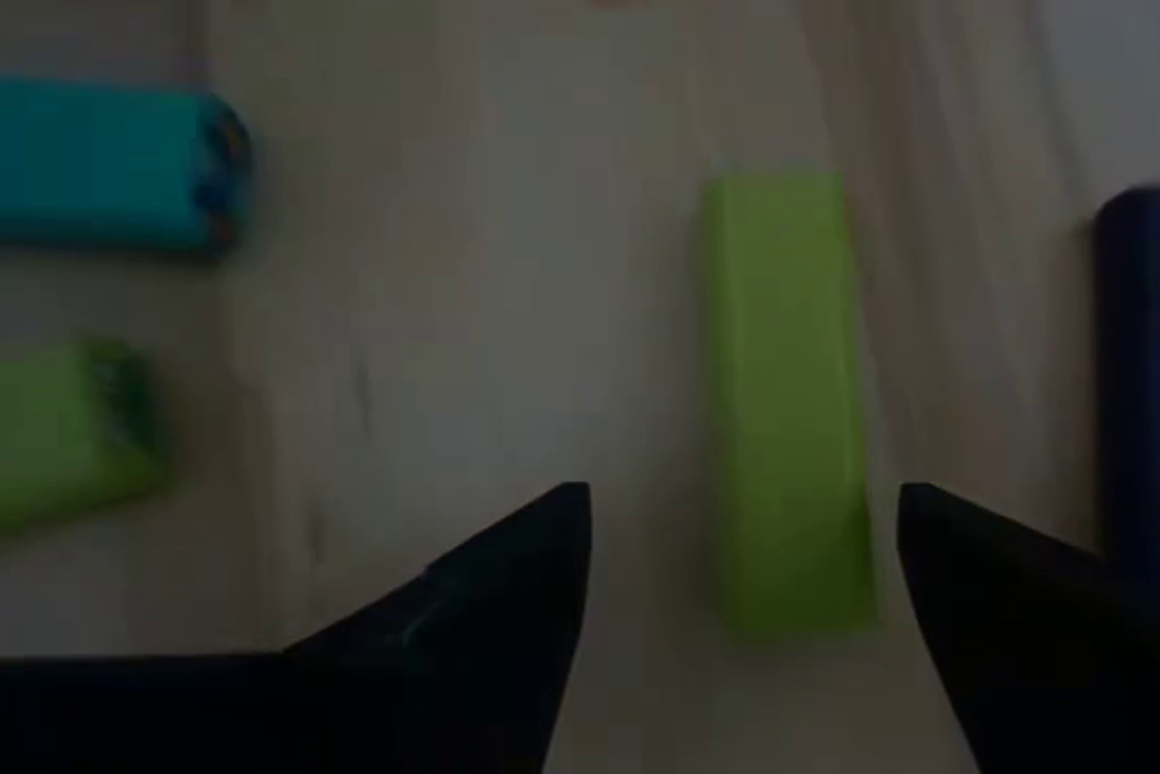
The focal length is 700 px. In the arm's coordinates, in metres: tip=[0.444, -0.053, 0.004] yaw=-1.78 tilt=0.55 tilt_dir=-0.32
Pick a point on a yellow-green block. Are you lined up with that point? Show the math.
Yellow-green block: pixel (789, 400)
Going straight down, the gripper lands at: (750, 508)
Gap right in the image ≈ 0.006 m
Gap up in the image ≈ 0.017 m
Image right, in the arm's axes = (cos(yaw), sin(yaw)) = (cos(-1.78), sin(-1.78)) = (-0.208, -0.978)
Image up, in the arm's axes = (-sin(yaw), cos(yaw)) = (0.978, -0.208)
Move = gap right · image right + gap up · image up = 0.006 · (-0.208, -0.978) + 0.017 · (0.978, -0.208) = (0.015, -0.009) m
New position = tip + move = (0.444, -0.053) + (0.015, -0.009) = (0.459, -0.062) m
Length of the move = √(0.015² + (-0.009)²) = 0.017 m
Lined up (within 0.02 m)? 0.017 < 0.02, so yes
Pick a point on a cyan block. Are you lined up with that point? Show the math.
Cyan block: pixel (108, 162)
Going straight down, the gripper lands at: (750, 508)
Gap right in the image ≈ -0.103 m
Gap up in the image ≈ 0.053 m
Image right, in the arm's axes = (cos(yaw), sin(yaw)) = (cos(-1.78), sin(-1.78)) = (-0.208, -0.978)
Image up, in the arm's axes = (-sin(yaw), cos(yaw)) = (0.978, -0.208)
Move = gap right · image right + gap up · image up = -0.103 · (-0.208, -0.978) + 0.053 · (0.978, -0.208) = (0.073, 0.090) m
New position = tip + move = (0.444, -0.053) + (0.073, 0.090) = (0.517, 0.037) m
Length of the move = √(0.073² + 0.090²) = 0.116 m
Lined up (within 0.02 m)? 0.116 ≥ 0.02, so no
